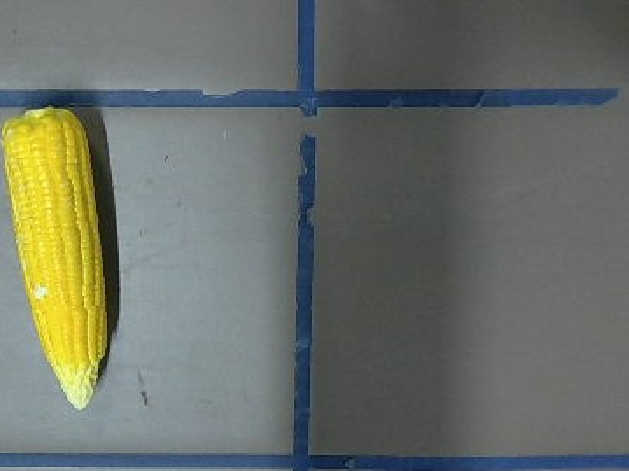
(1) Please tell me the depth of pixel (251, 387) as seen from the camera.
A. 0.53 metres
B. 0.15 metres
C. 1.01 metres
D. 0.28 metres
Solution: A
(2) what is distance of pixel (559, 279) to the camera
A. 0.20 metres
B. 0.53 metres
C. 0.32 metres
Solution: B
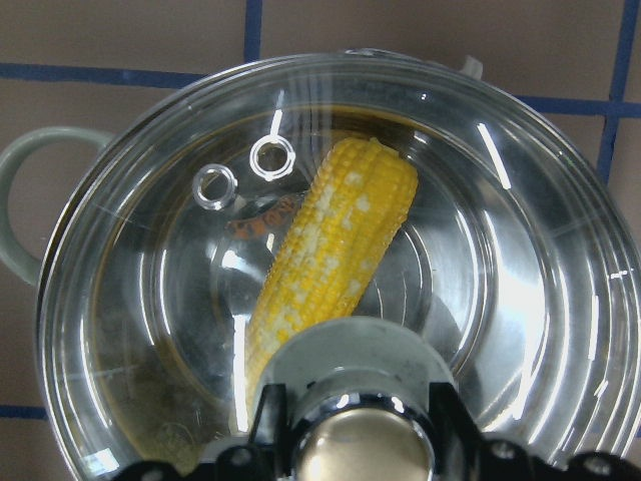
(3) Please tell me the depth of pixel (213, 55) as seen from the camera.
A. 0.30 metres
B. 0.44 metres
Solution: A
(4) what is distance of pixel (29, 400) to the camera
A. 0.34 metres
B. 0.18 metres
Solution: A
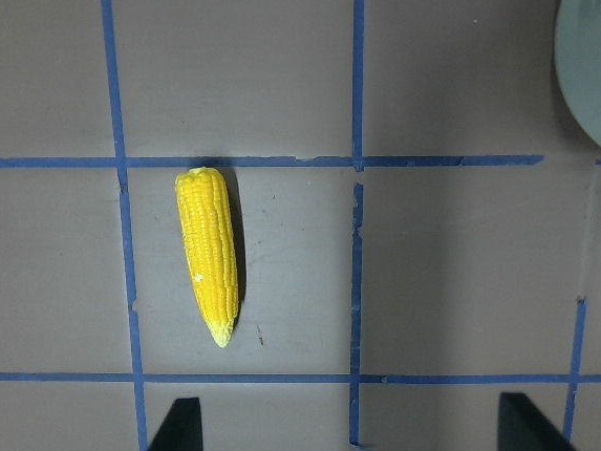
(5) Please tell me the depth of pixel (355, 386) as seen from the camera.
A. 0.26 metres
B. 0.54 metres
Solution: B
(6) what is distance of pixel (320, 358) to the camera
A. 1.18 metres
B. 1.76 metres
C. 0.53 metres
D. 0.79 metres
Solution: C
